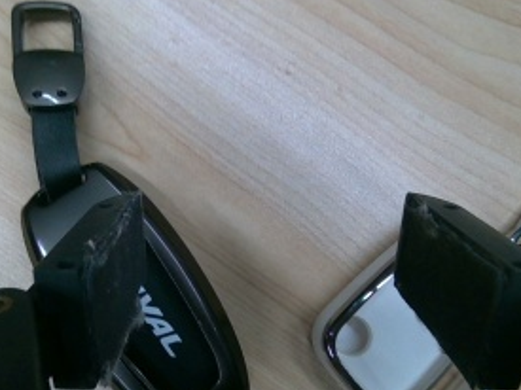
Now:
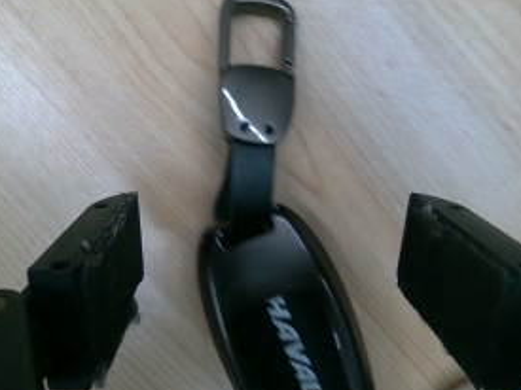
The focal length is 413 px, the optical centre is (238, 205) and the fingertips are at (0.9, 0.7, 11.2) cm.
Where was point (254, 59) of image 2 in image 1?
[47, 47]
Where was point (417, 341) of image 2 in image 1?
[272, 278]
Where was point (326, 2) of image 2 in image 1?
[109, 3]
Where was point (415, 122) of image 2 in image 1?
[209, 81]
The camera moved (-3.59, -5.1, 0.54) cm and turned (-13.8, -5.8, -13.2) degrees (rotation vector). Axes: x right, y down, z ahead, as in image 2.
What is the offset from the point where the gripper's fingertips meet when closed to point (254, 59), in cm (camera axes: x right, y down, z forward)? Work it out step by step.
Match in image 1: (47, 47)
Lens distortion: small
Corrected for the turn = (47, 47) rotated by (13.8, 5.8, 13.2) degrees = (129, -113)
Disparity in y = -113 - 59 = -172 px
Pixels from centre = -113 - 205 = -318 px
Depth = (focal length * move down - pixels from centre * move ahead) / disparity = (413 * (-5.1) - (-318) * 0.54) / (-172) = (-2106.3 - (-171.72)) / (-172) = -1934.58 / (-172) = 11.2 cm
Right of the camera = (x - centre x) * depth / focal length = (254 - 238) * 11.2 / 413 = 0.4 cm
Down from the camera = (y - centre y) * depth / focal length = (59 - 205) * 11.2 / 413 = -4.0 cm
From the fingertips = (right, down, depth) - fingertips = (0.4, -4.0, 11.2) - (0.9, 0.7, 11.2) = (-0.5, -4.7, 0.0) cm
If I closed now, would that point be between the fingertips? no
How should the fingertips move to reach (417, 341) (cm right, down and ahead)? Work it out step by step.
Match in image 1: (272, 278)
Lens distortion: small
Corrected for the turn = (272, 278) rotated by (13.8, 5.8, 13.2) degrees = (307, 189)
Disparity in y = 189 - 341 = -152 px
Pixels from centre = 189 - 205 = -16 px
Depth = (focal length * move down - pixels from centre * move ahead) / disparity = (413 * (-5.1) - (-16) * 0.54) / (-152) = (-2106.3 - (-8.64)) / (-152) = -2097.66 / (-152) = 13.8 cm
Right of the camera = (x - centre x) * depth / focal length = (417 - 238) * 13.8 / 413 = 6.0 cm
Down from the camera = (y - centre y) * depth / focal length = (341 - 205) * 13.8 / 413 = 4.5 cm
From the fingertips = (right, down, depth) - fingertips = (6.0, 4.5, 13.8) - (0.9, 0.7, 11.2) = (5.1, 3.8, 2.6) cm
If I closed now, would that point be between the fingertips? no
